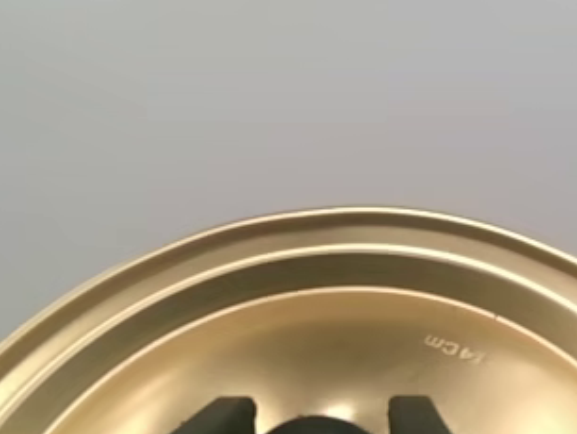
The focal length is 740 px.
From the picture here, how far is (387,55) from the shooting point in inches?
12.04

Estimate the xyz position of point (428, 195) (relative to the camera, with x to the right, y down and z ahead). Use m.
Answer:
(0.050, -0.008, 0.259)

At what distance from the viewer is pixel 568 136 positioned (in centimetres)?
26.1

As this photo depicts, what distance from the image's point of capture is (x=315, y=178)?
27.7 centimetres

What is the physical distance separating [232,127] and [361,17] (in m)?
0.077

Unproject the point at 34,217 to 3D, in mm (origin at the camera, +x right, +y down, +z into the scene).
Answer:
(-95, 1, 296)

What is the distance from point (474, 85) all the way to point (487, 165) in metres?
0.040

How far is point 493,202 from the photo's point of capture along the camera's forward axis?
251 millimetres

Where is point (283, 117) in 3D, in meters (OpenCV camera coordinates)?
(-0.001, -0.039, 0.298)

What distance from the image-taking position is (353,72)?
0.304 metres

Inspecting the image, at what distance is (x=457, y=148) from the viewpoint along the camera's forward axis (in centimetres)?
27.0

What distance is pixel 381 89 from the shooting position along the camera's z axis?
29.5 centimetres

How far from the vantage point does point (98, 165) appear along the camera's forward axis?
1.001ft

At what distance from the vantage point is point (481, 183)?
10.14 inches
